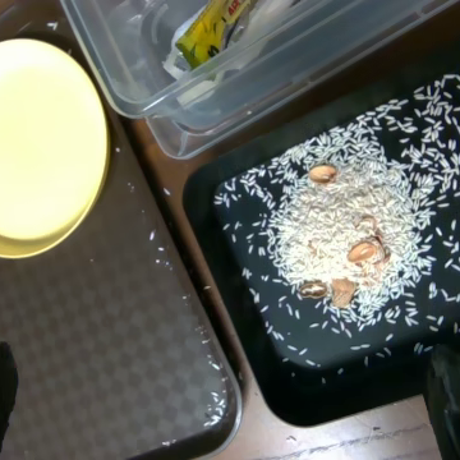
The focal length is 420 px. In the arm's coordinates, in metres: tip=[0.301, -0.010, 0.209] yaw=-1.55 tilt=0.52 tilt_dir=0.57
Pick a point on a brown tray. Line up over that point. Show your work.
Brown tray: pixel (129, 394)
Spot straight below the gripper: (301, 279)
Gap right in the picture ≈ -0.140 m
Gap up in the picture ≈ -0.101 m
Picture right, in the arm's axes = (cos(yaw), sin(yaw)) = (cos(-1.55), sin(-1.55)) = (0.021, -1.000)
Picture up, in the arm's axes = (-sin(yaw), cos(yaw)) = (1.000, 0.021)
Move = gap right · picture right + gap up · picture up = -0.140 · (0.021, -1.000) + (-0.101) · (1.000, 0.021) = (-0.104, 0.138) m
Goal = tip + move = (0.301, -0.010) + (-0.104, 0.138) = (0.197, 0.128) m
Length of the move = √((-0.104)² + 0.138²) = 0.173 m
Lined up already (within 0.02 m)? 0.173 ≥ 0.02, so no
